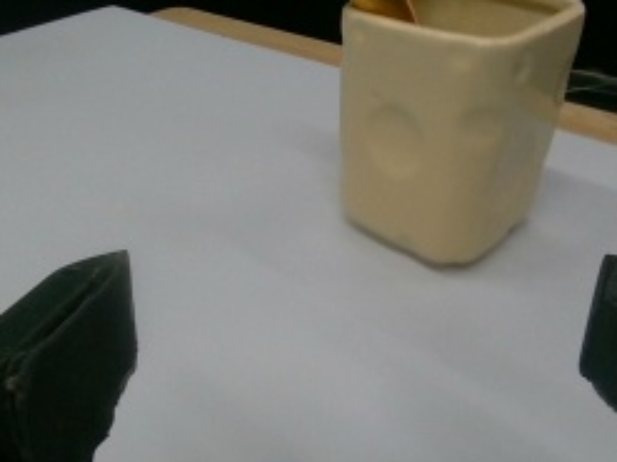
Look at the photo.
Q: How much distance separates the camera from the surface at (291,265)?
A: around 26.9 cm
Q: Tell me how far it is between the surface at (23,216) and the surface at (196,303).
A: around 13.4 cm
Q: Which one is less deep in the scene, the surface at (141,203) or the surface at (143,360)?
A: the surface at (143,360)
